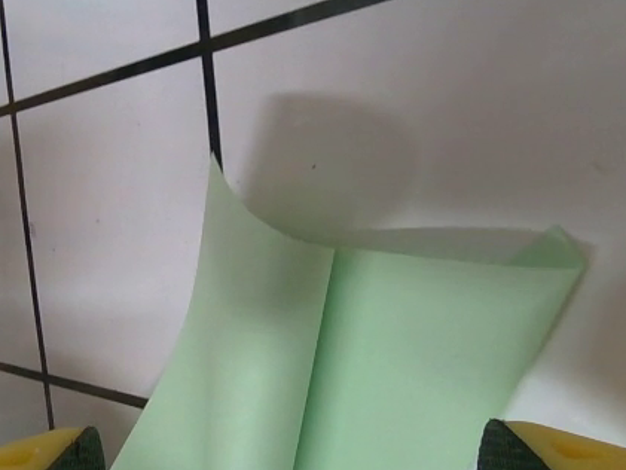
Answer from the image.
The front-to-back separation from pixel (531, 313) back to pixel (185, 458) is 58 mm.
The estimated depth of pixel (466, 372) from the camera is 113 mm.
Seen from the camera, pixel (452, 451) lies at a depth of 117 mm.
Pixel (313, 244) is at a depth of 133 mm.
Along the camera's viewing axis, pixel (191, 463) is 165 mm out.
The camera is separated from pixel (363, 226) by 127 mm.
